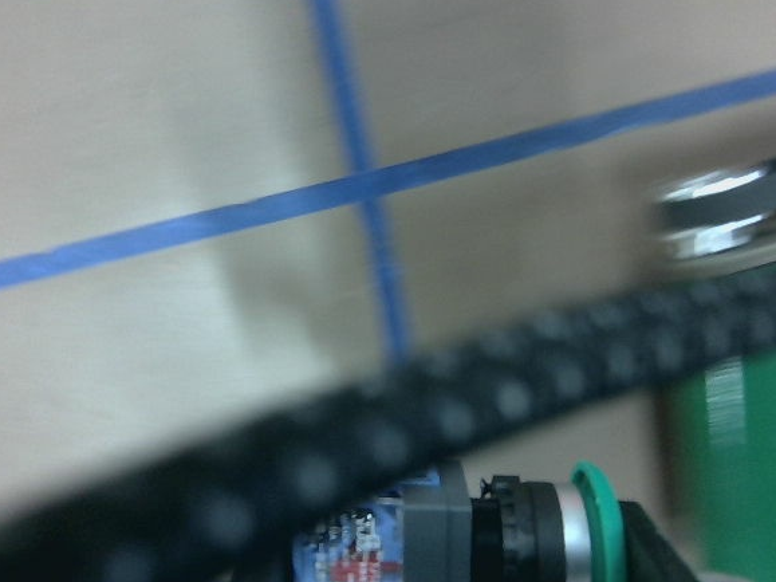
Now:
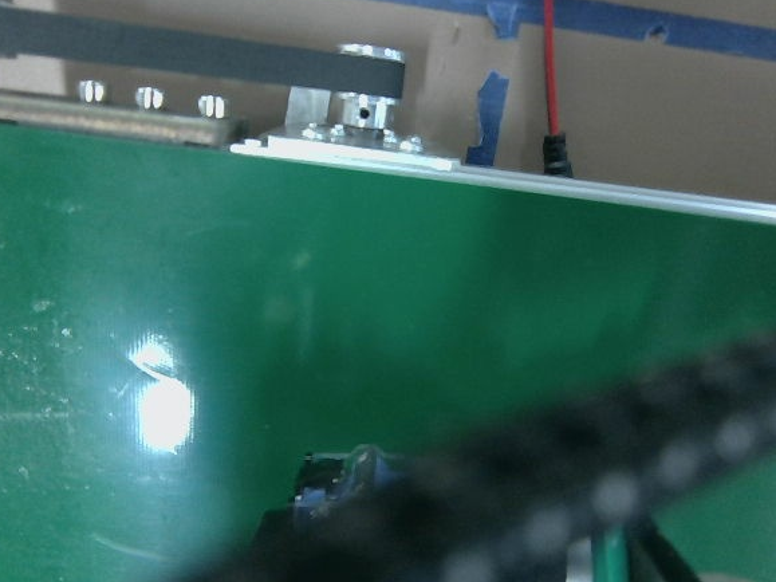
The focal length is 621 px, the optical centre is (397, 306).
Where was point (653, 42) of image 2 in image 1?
out of view
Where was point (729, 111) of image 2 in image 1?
out of view
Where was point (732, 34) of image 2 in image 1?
out of view
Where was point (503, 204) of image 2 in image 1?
out of view
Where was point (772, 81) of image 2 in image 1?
out of view
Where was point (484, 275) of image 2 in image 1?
out of view
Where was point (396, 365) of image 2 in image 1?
out of view
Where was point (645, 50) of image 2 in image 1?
out of view
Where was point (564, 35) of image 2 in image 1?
out of view
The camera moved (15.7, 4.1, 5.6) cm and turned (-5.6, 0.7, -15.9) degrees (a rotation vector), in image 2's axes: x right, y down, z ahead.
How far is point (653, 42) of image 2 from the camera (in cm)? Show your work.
Same point in image 1: out of view, so can't triangulate
Estimated depth ≈ 21.1 cm
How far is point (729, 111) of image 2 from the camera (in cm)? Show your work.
Same point in image 1: out of view, so can't triangulate
Estimated depth ≈ 22.0 cm
